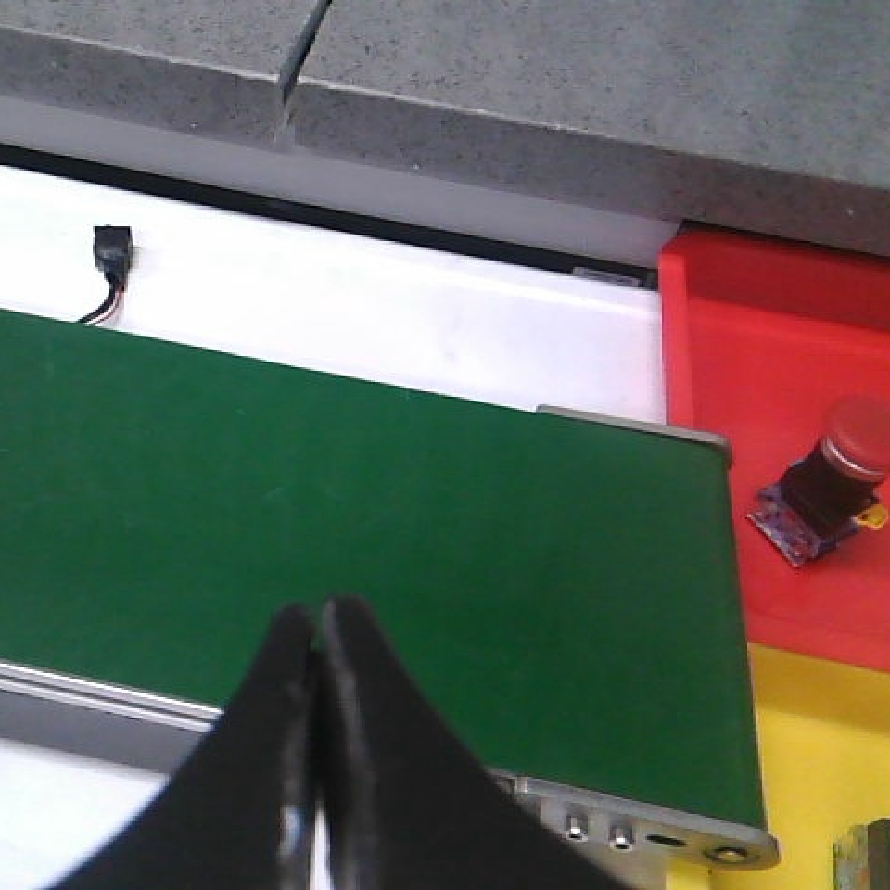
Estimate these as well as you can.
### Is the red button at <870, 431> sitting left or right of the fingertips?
Should be right.

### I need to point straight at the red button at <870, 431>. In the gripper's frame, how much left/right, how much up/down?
Go 21.6 cm to the right and 6.0 cm down.

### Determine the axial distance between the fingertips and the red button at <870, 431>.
24.6 cm from the fingertips.

